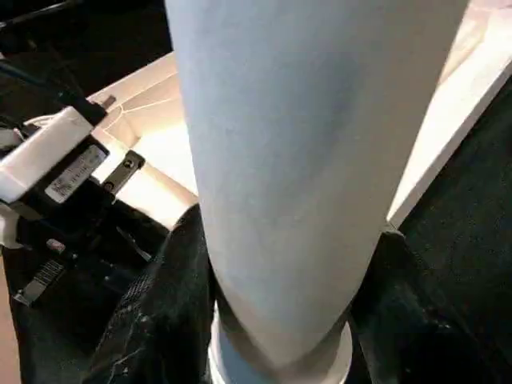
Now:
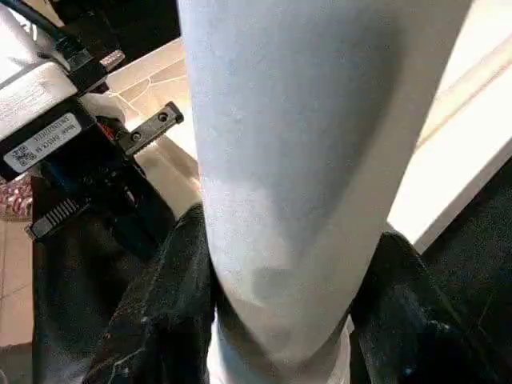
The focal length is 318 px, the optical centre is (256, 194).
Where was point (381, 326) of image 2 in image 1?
on the gripper
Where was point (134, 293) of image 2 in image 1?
on the gripper
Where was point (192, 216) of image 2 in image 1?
on the gripper
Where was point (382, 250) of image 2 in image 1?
on the gripper
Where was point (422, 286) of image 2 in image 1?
on the gripper
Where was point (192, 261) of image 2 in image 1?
on the gripper
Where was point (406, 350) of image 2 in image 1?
on the gripper
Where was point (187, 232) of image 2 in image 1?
on the gripper
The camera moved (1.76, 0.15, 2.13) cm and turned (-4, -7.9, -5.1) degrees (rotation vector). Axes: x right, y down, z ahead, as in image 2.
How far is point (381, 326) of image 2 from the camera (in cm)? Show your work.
In image 1: it moves with the camera, so can't triangulate
Estimated depth ≈ 7.4 cm
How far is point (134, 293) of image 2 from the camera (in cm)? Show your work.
In image 1: it moves with the camera, so can't triangulate
Estimated depth ≈ 6.7 cm
